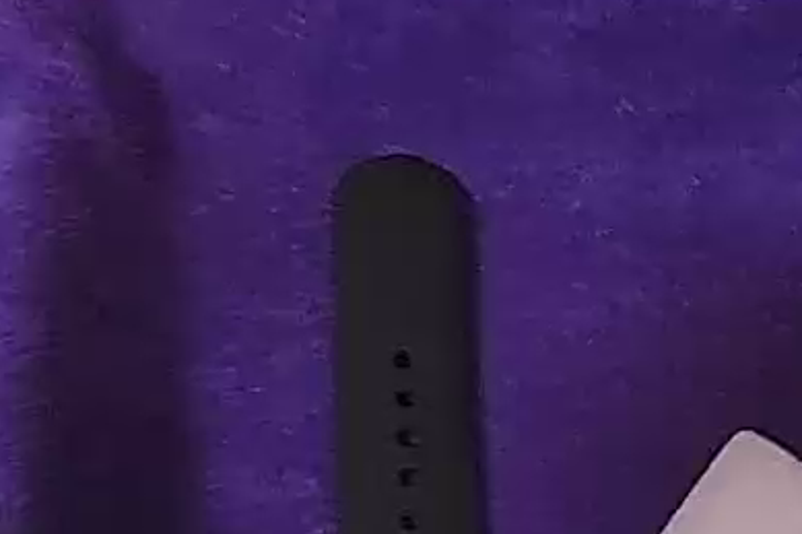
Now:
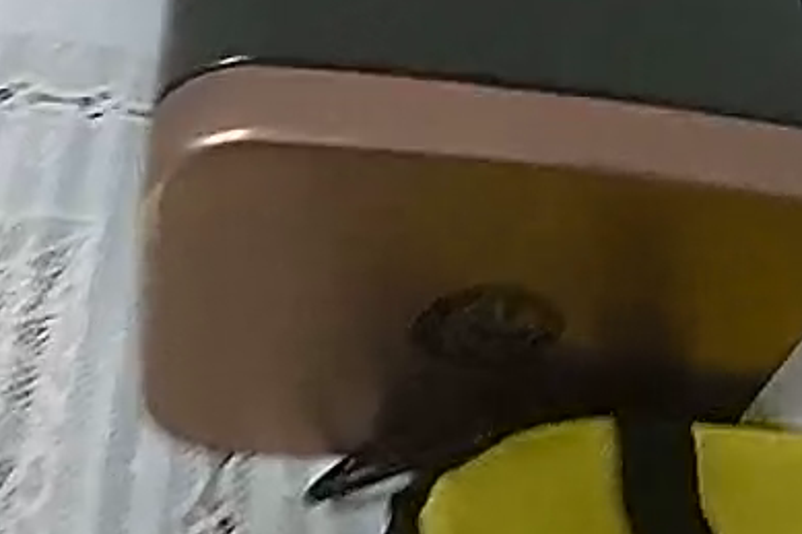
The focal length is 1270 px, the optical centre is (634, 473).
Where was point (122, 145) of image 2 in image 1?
out of view
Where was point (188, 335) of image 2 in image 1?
out of view
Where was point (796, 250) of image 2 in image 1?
out of view
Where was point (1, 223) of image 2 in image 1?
out of view
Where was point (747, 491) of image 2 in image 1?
out of view
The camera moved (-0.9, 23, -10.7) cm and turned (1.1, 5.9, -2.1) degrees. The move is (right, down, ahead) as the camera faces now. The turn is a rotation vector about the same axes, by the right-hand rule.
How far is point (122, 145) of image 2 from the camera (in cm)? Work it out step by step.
Same point in image 1: out of view, so can't triangulate
Depth: about 17.9 cm
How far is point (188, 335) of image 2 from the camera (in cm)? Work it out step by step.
Same point in image 1: out of view, so can't triangulate
Depth: about 13.9 cm
